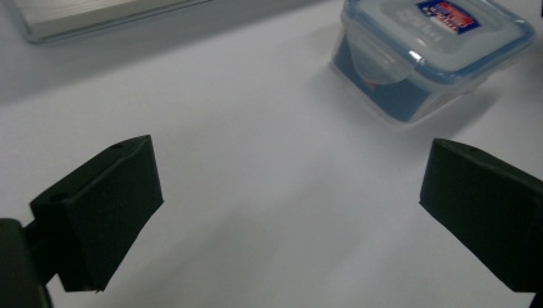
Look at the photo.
what is distance of the point at (233, 205) to the camera
In inches, please. A rough figure will do. Tell me briefly.
The depth of the point at (233, 205) is 6 inches.
I want the depth gap: how far behind the point at (142, 194) is the point at (227, 125) in inches? A rough figure will do. Use a full sentence.
The point at (227, 125) is more remote from the camera than the point at (142, 194) by 3 inches.
In this picture, how far from the camera is the point at (410, 234) in inches? A rough figure will do. Use a full sentence.
The point at (410, 234) has a depth from the camera of 6 inches.
dist the point at (135, 190) to the point at (410, 234) in inches? A rough figure will do. Use a full sentence.
Taking depth into account, the point at (135, 190) and the point at (410, 234) are 5 inches apart.
how far away is the point at (135, 190) from the camera in this shot
In inches, please. A rough figure will do. Tell me briefly.
The depth at the point at (135, 190) is 3 inches.
